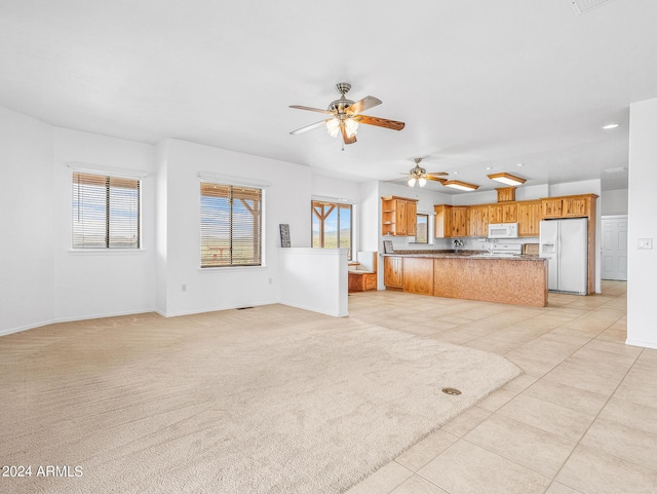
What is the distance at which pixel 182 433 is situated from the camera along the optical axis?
2.03m

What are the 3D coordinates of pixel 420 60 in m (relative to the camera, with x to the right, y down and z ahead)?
(0.82, -1.68, 3.05)

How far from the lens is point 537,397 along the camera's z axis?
8.28ft

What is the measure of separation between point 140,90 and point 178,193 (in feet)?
6.45

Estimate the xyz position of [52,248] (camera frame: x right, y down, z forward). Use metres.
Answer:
(-3.95, 0.01, 4.87)

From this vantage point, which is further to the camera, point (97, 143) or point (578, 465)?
point (97, 143)

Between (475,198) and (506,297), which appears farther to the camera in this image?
(475,198)

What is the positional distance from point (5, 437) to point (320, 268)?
13.9ft

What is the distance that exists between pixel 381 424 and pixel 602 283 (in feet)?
34.8

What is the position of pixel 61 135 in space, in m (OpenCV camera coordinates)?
(-3.87, -1.62, 4.91)

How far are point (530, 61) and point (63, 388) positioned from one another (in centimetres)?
481

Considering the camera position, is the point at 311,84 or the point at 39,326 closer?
the point at 311,84

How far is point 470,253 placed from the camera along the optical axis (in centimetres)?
1070

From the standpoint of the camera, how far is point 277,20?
252 cm

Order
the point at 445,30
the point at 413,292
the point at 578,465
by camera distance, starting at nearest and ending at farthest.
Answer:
the point at 578,465 < the point at 445,30 < the point at 413,292

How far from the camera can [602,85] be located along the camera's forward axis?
3.49 m

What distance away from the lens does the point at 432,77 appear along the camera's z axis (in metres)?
3.37

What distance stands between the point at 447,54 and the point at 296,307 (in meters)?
4.60

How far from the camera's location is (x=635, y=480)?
1646mm

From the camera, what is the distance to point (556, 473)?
169 cm

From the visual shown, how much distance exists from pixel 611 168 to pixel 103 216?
384 inches

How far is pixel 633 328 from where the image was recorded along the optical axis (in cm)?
387

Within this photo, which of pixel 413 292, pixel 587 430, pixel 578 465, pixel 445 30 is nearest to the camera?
pixel 578 465
